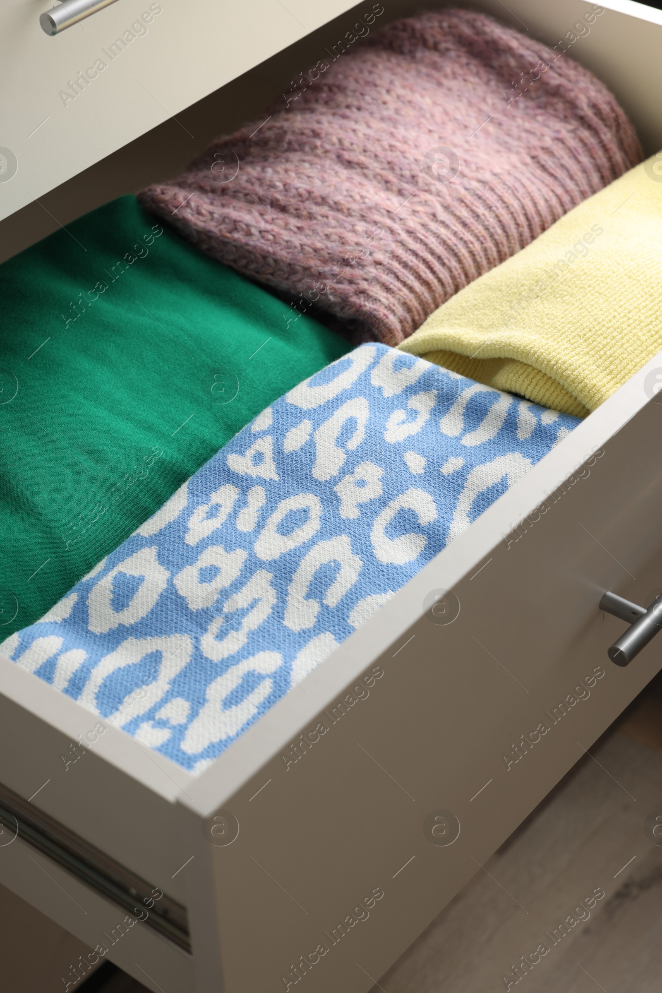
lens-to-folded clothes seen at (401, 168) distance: 1016 mm
